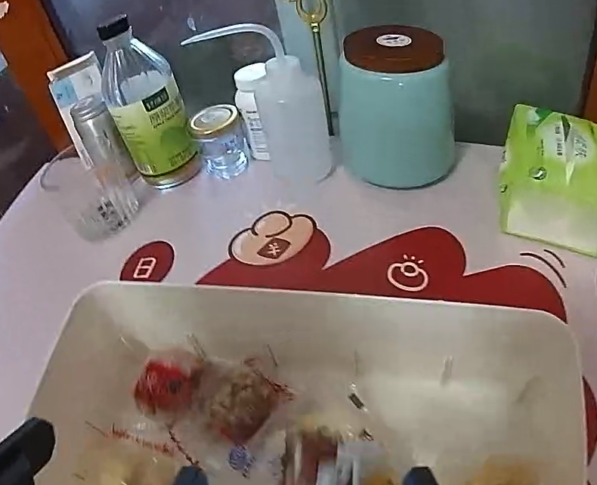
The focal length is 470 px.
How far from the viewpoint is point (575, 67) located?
41.6cm

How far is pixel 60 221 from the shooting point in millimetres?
513

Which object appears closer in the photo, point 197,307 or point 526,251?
point 197,307

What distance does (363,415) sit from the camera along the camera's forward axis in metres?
0.27

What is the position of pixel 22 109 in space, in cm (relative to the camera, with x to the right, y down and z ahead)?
(-94.8, -52.8, 137.8)

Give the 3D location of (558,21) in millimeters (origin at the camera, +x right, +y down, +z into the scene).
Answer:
(257, -247, 386)

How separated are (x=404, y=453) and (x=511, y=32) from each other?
419 mm

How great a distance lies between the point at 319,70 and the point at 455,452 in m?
0.39

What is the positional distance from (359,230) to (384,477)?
0.750 ft

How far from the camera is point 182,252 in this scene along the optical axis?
0.43m

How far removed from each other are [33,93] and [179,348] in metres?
0.44

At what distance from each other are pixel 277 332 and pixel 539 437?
0.585 ft

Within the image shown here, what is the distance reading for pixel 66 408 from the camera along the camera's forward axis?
264 millimetres

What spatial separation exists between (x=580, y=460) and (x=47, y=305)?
1.528 ft

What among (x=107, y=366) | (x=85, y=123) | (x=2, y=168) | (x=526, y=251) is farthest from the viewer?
(x=2, y=168)

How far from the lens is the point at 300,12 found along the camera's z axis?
1.458 ft

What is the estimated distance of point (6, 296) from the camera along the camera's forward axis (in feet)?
1.46

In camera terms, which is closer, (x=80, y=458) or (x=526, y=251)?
(x=80, y=458)

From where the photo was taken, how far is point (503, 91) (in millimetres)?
464

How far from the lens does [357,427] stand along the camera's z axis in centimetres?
25.9

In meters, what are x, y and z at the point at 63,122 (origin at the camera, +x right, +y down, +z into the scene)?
(-0.318, -0.182, 0.567)

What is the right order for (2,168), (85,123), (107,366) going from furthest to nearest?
1. (2,168)
2. (85,123)
3. (107,366)

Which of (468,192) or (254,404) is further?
(468,192)
